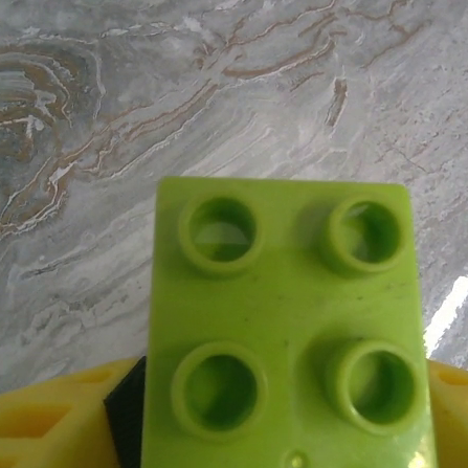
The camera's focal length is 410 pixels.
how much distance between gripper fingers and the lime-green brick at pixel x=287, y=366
Right now, the lime-green brick at pixel x=287, y=366 is 40 millimeters from the gripper tips.
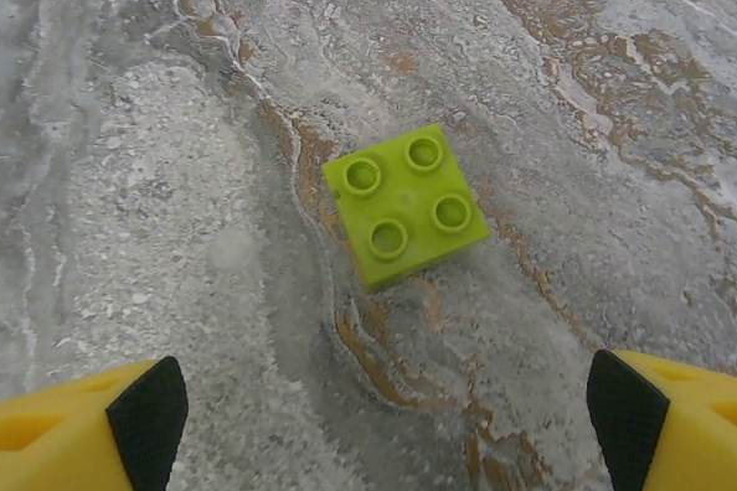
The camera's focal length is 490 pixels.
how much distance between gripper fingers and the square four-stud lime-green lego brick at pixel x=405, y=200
Right now, the square four-stud lime-green lego brick at pixel x=405, y=200 is 41 millimeters from the gripper tips.
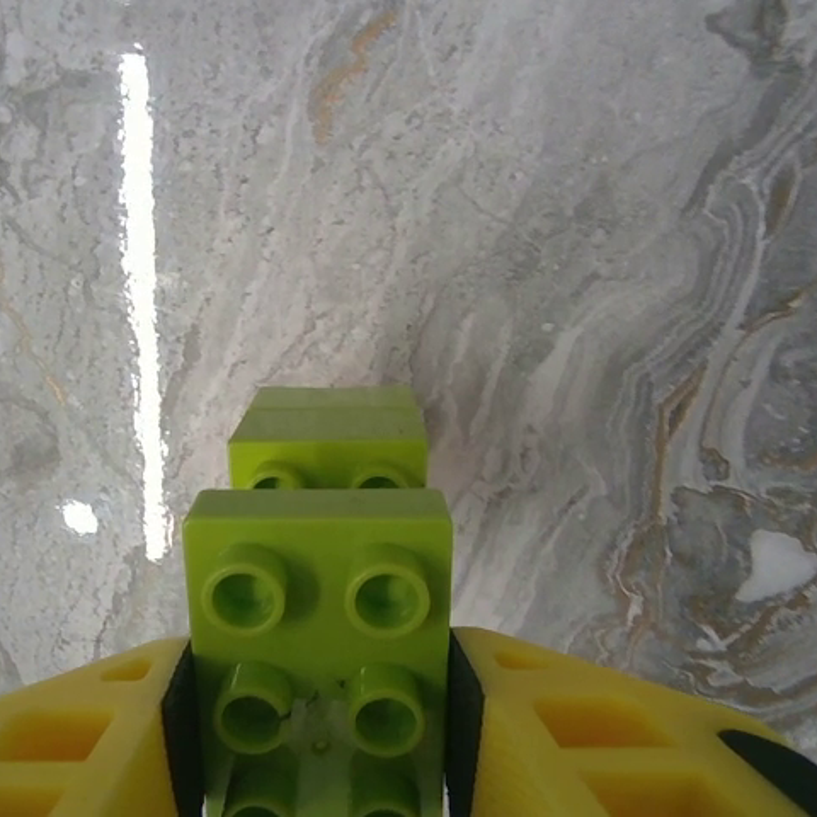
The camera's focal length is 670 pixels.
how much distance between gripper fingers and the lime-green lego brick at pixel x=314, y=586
Right now, the lime-green lego brick at pixel x=314, y=586 is 18 millimeters from the gripper tips.
